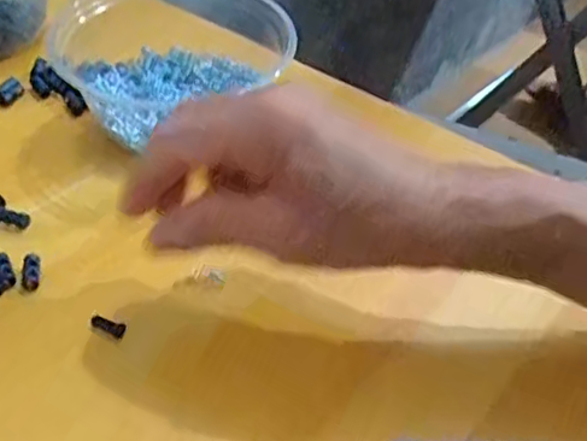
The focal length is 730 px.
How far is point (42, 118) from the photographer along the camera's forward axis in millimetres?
458

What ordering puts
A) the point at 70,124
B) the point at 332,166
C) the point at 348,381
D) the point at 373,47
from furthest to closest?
the point at 373,47 → the point at 70,124 → the point at 348,381 → the point at 332,166

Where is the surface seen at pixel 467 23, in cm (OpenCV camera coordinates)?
(36.0, -40.9, 151.7)

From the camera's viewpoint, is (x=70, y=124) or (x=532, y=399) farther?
(x=70, y=124)

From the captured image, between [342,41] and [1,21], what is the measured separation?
1214mm

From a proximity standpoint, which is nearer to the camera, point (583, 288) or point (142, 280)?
point (583, 288)

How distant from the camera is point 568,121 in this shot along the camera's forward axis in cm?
143.2

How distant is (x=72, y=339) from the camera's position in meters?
0.328

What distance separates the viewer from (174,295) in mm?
345

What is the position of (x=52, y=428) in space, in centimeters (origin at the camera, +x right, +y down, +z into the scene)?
(-9.8, 8.5, 29.9)

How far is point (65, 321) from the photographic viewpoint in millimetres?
334

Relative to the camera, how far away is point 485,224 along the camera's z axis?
0.279m

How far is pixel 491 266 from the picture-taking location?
0.296 m

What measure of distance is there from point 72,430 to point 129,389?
1.12 inches

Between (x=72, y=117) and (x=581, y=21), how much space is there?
2.734 ft

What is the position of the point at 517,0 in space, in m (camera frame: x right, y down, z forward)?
(0.447, -0.439, 1.462)

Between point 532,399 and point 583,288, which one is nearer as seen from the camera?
point 583,288

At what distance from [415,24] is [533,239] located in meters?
1.333

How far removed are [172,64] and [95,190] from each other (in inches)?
4.38

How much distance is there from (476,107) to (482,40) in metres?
0.338

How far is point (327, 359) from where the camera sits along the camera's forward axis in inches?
13.10

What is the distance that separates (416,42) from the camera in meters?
1.585

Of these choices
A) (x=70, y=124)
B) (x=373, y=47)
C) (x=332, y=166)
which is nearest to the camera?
(x=332, y=166)
